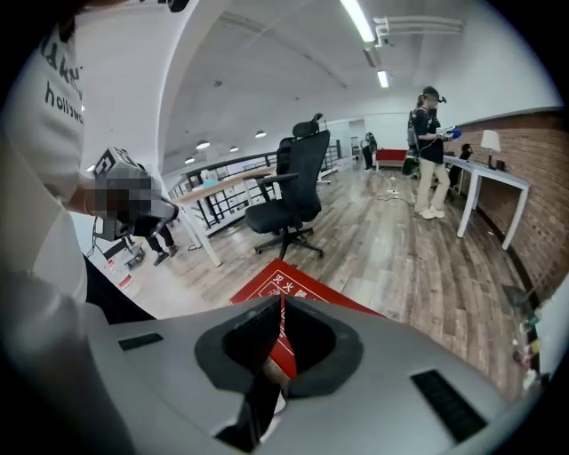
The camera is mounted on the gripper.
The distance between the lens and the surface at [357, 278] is 86.5 cm.
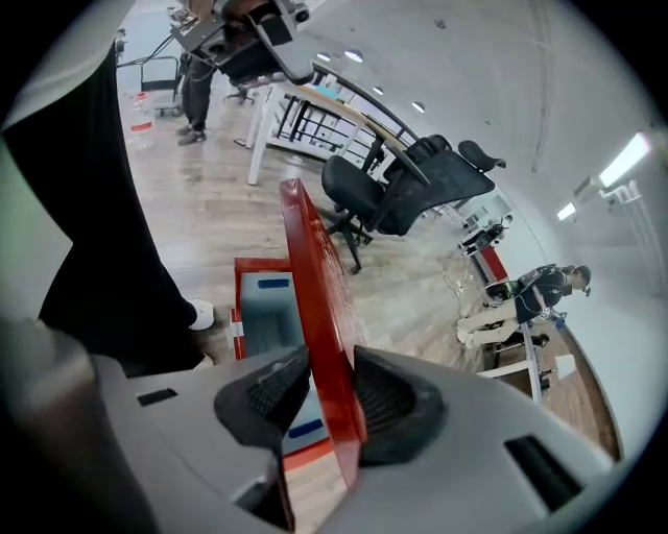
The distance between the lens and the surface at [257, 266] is 25.0 cm.
